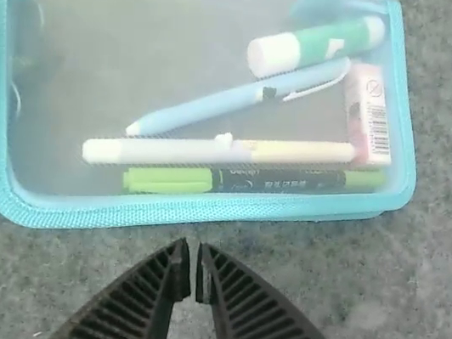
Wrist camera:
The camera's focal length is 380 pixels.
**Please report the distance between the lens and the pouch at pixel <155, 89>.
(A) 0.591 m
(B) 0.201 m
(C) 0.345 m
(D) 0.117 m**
B

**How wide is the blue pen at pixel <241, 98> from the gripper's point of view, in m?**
0.013 m

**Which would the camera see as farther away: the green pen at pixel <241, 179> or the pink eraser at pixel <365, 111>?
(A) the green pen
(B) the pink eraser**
B

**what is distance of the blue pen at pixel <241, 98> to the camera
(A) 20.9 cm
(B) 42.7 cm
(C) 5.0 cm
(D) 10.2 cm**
A

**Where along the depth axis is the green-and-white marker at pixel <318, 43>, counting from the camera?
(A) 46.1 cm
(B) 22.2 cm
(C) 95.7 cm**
B

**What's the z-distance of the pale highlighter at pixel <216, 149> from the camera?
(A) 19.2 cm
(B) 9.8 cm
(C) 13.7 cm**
A

